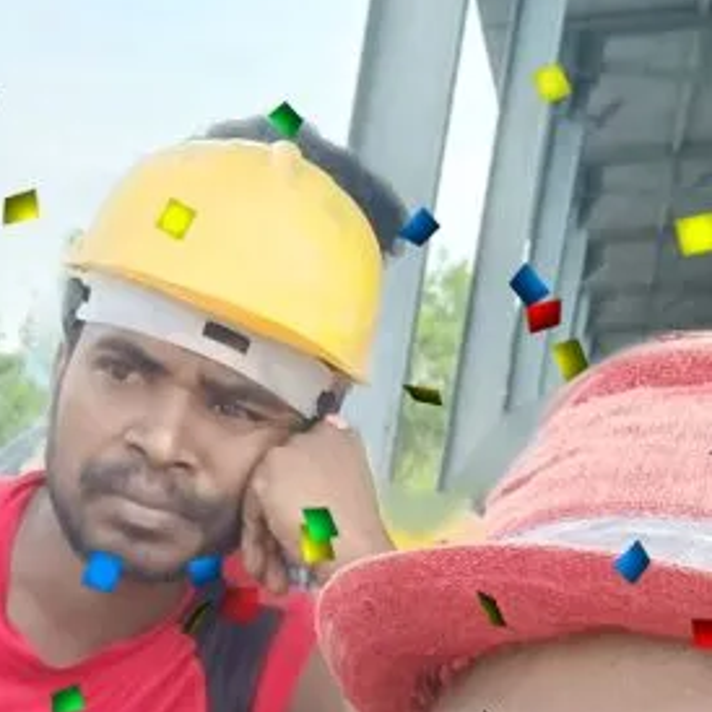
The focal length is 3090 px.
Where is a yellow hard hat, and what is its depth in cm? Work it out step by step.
Location: (245, 245)
Endpoints: (110, 196), (380, 297)
Span in the image = √((380 - 110)² + (297 - 196)²) = 288 px
Physical span ≈ 22.0 cm
Depth = focal length · physical span / span in the image = 3090 · 22.0 / 288 = 236.0 cm
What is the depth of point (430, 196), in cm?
239.5
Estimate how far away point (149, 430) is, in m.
2.358
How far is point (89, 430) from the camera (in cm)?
238.8
